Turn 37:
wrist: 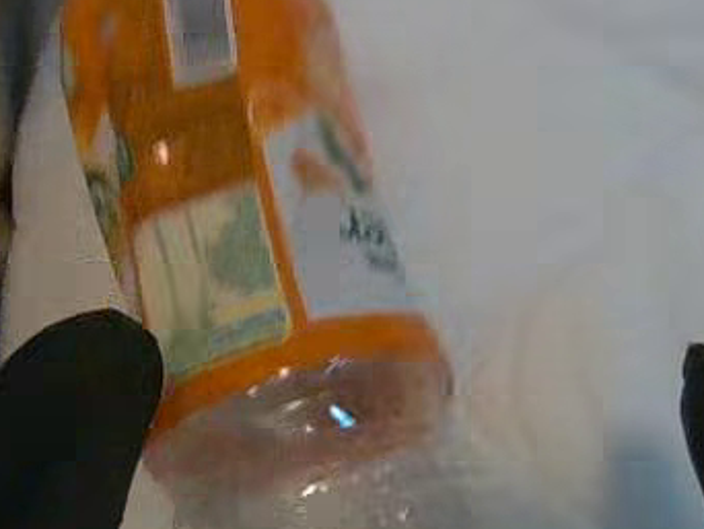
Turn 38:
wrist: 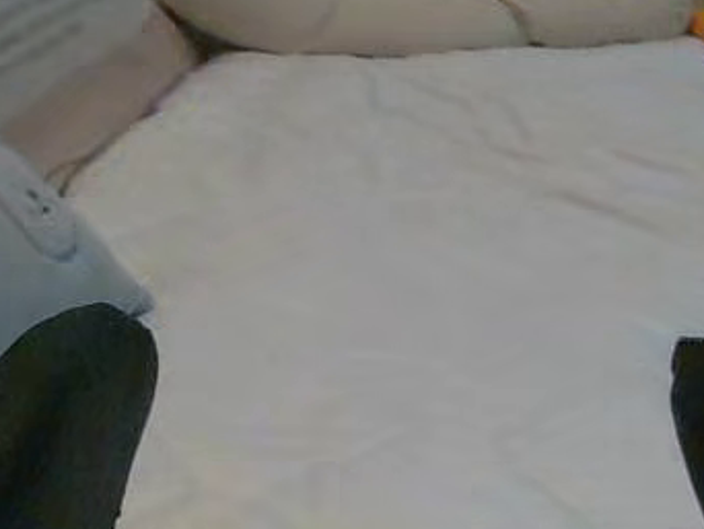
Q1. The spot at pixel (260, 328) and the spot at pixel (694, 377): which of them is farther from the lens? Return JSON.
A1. {"result": "spot at pixel (260, 328)"}

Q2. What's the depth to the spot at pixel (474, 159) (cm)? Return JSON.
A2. {"result_cm": 77.2}

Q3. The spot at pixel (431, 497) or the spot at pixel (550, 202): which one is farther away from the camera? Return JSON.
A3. {"result": "spot at pixel (550, 202)"}

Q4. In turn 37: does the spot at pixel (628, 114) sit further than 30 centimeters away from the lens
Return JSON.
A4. {"result": false}

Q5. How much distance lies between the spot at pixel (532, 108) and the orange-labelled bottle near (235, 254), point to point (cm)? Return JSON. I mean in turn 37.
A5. {"result_cm": 9.0}

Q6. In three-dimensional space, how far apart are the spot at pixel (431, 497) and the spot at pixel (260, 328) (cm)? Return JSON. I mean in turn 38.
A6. {"result_cm": 18.1}

